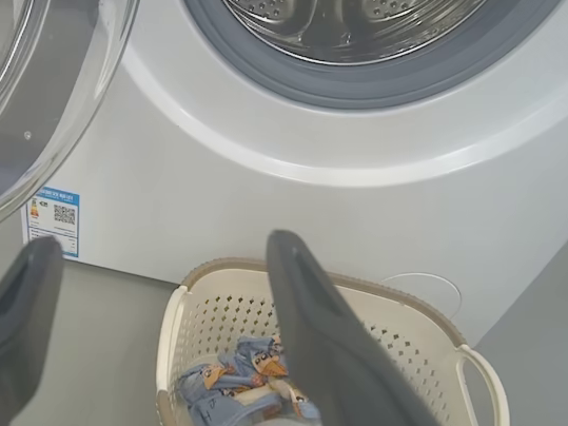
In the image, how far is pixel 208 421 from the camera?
0.48 m

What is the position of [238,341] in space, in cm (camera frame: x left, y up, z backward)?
(4.6, -12.6, -53.4)

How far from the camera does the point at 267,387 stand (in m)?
0.51

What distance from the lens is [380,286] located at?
55.5cm

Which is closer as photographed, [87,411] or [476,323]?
[87,411]

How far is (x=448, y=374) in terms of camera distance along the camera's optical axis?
0.54m

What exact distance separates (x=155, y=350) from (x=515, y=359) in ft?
1.46

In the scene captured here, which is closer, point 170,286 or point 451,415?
point 451,415

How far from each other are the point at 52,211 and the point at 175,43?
242 mm

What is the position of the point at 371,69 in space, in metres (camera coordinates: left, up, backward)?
(-0.077, 0.128, -0.483)

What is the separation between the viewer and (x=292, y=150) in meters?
0.52

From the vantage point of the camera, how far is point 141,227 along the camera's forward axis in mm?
560

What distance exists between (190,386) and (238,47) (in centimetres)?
31.7

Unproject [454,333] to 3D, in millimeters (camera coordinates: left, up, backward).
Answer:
(-152, -109, -535)

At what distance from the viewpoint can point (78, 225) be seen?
557mm

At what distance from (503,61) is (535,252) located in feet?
0.69

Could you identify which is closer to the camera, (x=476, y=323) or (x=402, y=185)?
(x=402, y=185)

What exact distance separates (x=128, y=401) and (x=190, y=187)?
8.69 inches

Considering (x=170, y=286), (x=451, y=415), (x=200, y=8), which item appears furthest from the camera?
(x=170, y=286)

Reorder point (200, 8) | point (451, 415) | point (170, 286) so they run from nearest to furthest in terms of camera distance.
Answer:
point (200, 8), point (451, 415), point (170, 286)

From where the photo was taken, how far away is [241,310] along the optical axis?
0.56 meters

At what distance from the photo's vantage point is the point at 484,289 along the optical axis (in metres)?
0.61

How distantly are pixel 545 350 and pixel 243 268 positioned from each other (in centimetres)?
43.8
